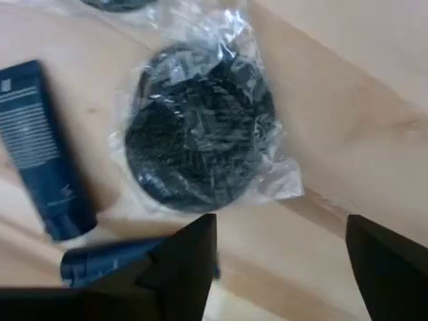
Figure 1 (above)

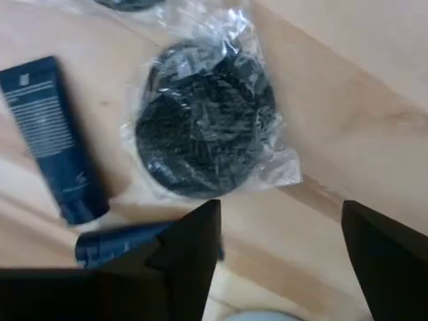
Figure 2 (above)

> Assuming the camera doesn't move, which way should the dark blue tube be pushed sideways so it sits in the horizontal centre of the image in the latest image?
right
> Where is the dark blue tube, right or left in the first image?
left
